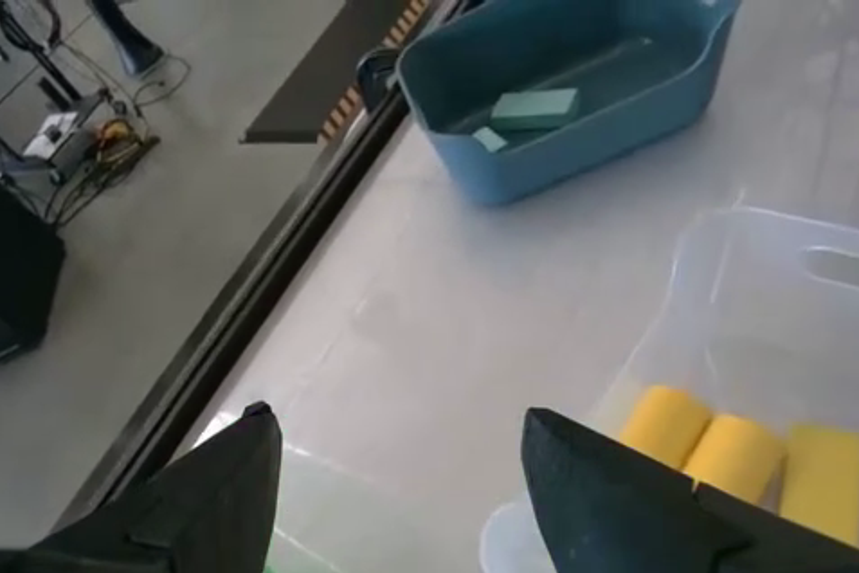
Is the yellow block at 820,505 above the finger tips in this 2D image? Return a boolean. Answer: false
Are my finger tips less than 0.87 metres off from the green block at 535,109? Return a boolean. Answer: true
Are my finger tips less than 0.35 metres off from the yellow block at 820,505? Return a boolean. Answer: true
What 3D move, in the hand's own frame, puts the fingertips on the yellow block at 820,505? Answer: right 0.179 metres; down 0.090 metres; forward 0.098 metres
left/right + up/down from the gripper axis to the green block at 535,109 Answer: right 0.129 metres; up 0.062 metres
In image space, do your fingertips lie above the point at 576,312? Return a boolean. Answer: false
